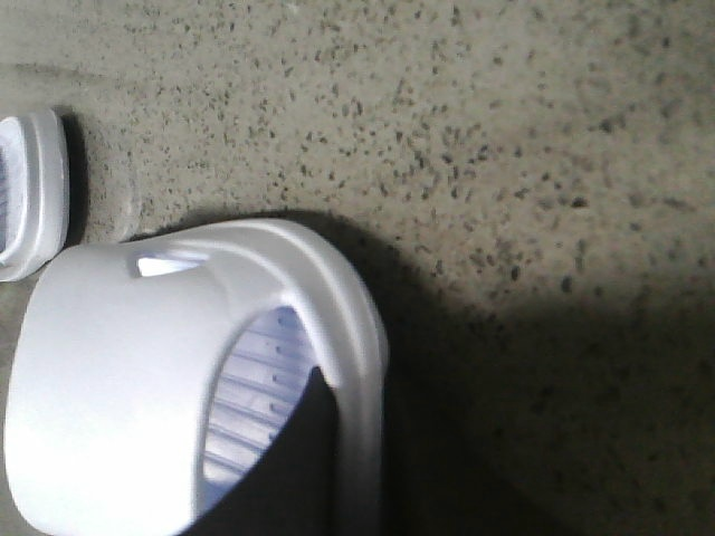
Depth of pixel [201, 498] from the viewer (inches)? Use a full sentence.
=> The range from the camera to pixel [201, 498] is 4.7 inches.
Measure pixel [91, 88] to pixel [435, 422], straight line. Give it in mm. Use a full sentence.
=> Between pixel [91, 88] and pixel [435, 422], the distance is 260 millimetres.
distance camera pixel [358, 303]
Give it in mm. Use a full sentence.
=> Pixel [358, 303] appears at a camera distance of 117 millimetres.
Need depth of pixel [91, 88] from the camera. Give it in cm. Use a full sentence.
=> Pixel [91, 88] is at a depth of 27.5 centimetres.
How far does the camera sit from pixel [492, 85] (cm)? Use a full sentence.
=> From the lens, pixel [492, 85] is about 11.0 centimetres away.
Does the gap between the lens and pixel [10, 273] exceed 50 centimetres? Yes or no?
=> No.
